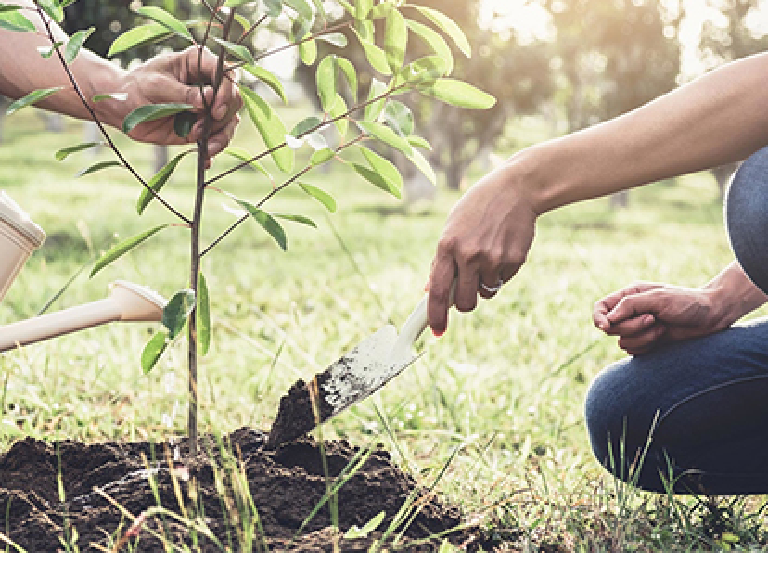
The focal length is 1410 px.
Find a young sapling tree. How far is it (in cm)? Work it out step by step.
Position in the image: (238, 41)
Opposite edges: (12, 108), (457, 26)
Apparent span = √((457 - 12)² + (108 - 26)²) = 452 px
Real span ≈ 32.3 cm
Distance = focal length × real span / apparent span = 1410 × 32.3 / 452 = 100.8 cm
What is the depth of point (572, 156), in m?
0.983
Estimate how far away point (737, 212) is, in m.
1.011
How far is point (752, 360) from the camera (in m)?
1.124
